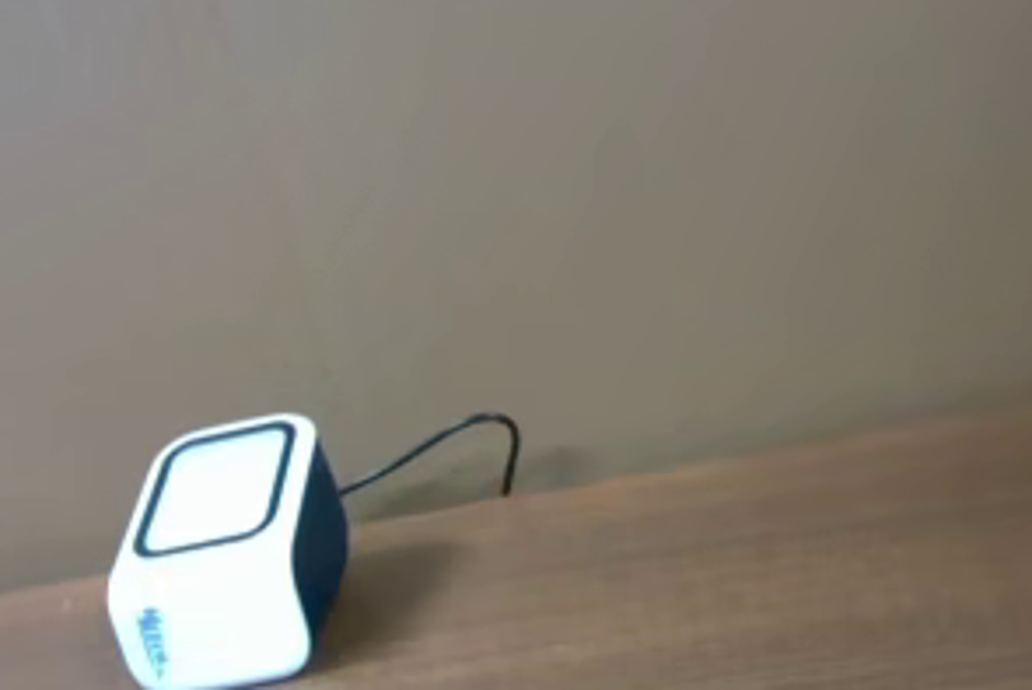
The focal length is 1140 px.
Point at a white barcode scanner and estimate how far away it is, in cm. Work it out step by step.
Pixel: (236, 544)
Edge pixels: (109, 578), (343, 534)
Span in the image = √((343 - 109)² + (578 - 534)²) = 238 px
True span ≈ 10.8 cm
Depth = focal length · true span / span in the image = 1140 · 10.8 / 238 = 51.7 cm
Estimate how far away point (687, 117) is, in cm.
57.6
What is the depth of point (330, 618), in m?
0.56
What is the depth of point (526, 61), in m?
0.57
